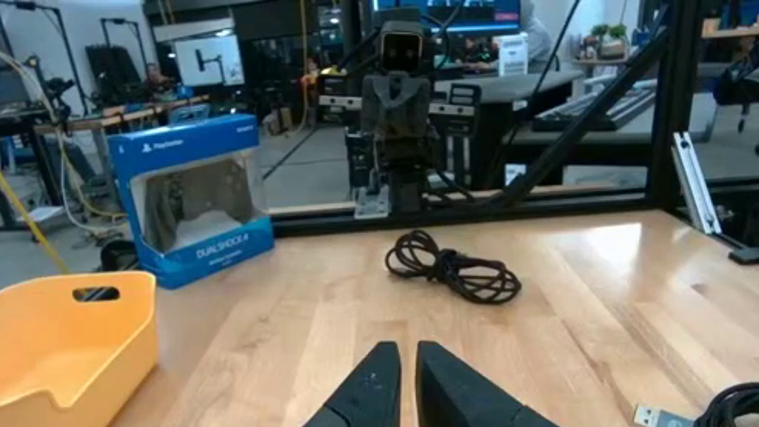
> Exceeds 30 cm in width: the blue cardboard box @ (190, 179)?
A: No
B: Yes
A
> what is distance of the blue cardboard box @ (190, 179) to the camera
A: 61.5 cm
B: 40.1 cm
A
> From the camera, how far is the yellow bin @ (19, 415)?
A: 13.3 cm
B: 28.2 cm
B
